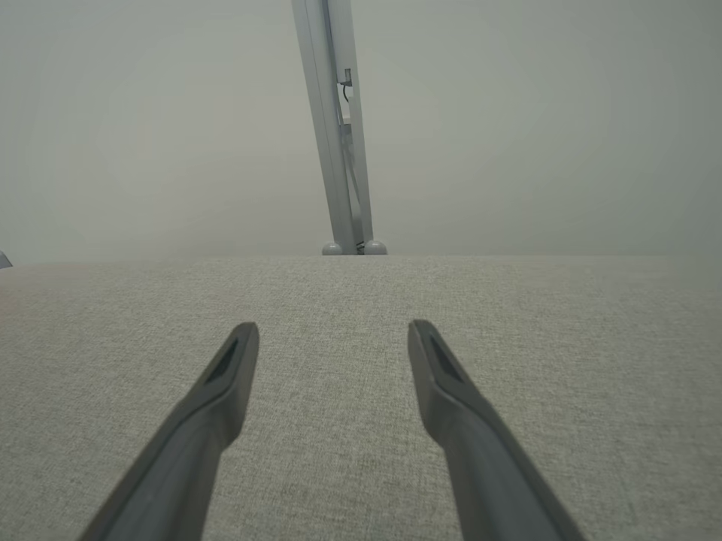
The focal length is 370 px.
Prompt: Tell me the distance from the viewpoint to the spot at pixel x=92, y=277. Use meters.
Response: ~0.39 m

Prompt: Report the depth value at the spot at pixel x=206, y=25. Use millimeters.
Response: ~534 mm

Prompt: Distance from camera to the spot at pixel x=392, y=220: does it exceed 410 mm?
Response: yes

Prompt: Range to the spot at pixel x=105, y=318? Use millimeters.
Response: ~294 mm

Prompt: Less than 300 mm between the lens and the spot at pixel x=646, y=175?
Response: no

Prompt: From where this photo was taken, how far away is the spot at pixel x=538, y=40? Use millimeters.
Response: ~471 mm

